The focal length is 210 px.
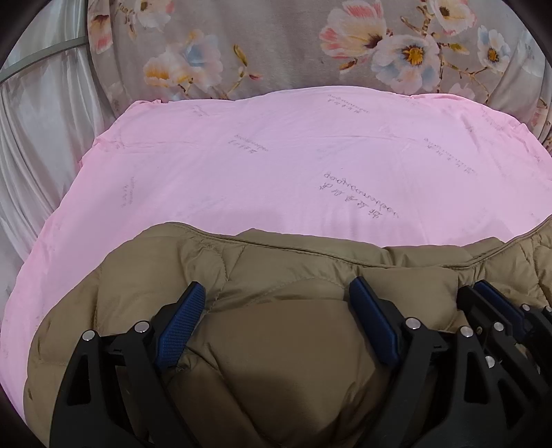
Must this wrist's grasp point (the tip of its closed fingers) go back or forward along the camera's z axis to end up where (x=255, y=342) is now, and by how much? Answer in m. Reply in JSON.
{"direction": "back", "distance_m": 0.048}

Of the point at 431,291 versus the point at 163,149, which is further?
the point at 163,149

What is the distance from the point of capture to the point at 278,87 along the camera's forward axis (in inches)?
19.22

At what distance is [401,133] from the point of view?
289 millimetres

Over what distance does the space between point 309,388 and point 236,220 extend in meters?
0.166

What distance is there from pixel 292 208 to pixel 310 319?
13.2cm

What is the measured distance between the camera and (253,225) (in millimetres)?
197

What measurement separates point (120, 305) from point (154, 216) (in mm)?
162

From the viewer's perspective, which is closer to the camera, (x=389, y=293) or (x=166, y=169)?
(x=389, y=293)

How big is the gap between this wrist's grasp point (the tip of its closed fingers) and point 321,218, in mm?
85

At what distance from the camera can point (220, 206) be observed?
0.227m

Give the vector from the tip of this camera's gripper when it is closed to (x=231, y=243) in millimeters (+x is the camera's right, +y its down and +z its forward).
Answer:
(-30, -22, 11)

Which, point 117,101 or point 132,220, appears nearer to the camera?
point 132,220

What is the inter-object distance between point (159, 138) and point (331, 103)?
366 mm

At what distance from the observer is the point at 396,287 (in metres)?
0.101

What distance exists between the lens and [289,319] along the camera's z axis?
0.090 metres

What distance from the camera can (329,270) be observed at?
0.118 meters

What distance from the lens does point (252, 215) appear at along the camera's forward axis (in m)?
0.208

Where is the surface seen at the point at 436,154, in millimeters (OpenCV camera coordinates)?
(246, -108, 244)

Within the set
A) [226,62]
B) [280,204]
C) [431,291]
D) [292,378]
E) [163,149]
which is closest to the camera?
[292,378]

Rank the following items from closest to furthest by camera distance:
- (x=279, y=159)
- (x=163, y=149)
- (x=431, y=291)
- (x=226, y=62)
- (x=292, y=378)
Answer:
(x=292, y=378)
(x=431, y=291)
(x=279, y=159)
(x=163, y=149)
(x=226, y=62)

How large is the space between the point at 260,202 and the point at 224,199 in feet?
0.146

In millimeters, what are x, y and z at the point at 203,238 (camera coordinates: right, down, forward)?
(-51, 10, 145)

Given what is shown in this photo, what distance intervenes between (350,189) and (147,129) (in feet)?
1.496

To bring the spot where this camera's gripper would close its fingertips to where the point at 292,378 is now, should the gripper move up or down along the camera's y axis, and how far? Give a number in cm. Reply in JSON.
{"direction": "down", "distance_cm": 2.5}

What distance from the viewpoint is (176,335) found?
7.2 cm

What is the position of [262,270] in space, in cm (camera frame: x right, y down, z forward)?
(-0.8, 2.6, 12.1)
